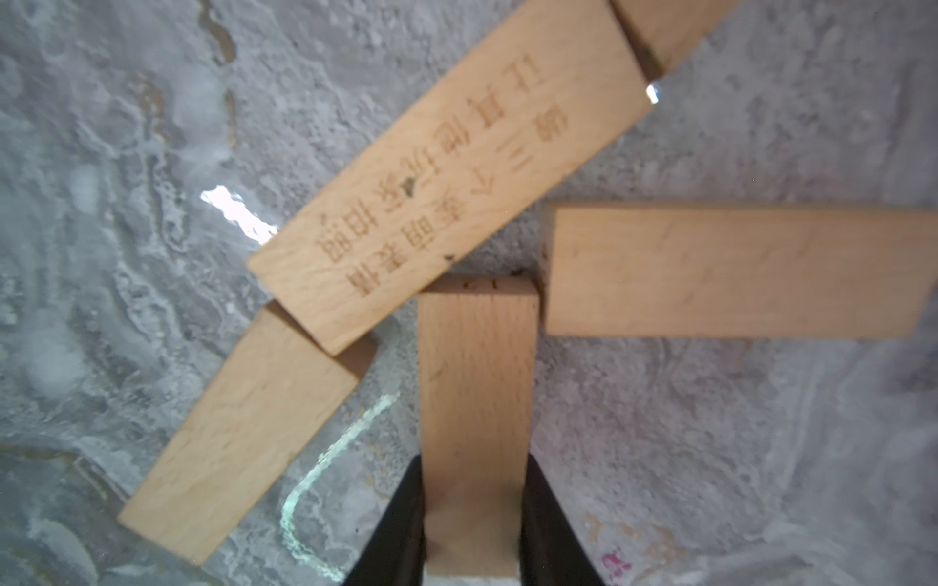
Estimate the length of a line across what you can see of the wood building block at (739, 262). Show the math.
True size ≈ 2.5 cm
Edge pixels: (739, 336), (740, 207)
Size in pixels = √((740 − 739)² + (336 − 207)²) = 129 px
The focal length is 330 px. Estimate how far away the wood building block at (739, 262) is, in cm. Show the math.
Distance = focal length × true size / size in pixels = 330 × 2.5 / 129 = 6.4 cm
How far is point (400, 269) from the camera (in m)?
0.063
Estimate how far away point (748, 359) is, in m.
0.086
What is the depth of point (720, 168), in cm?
7.1
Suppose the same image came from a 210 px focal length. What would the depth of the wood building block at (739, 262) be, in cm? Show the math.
Distance = focal length × true size / size in pixels = 210 × 2.5 / 129 = 4.1 cm
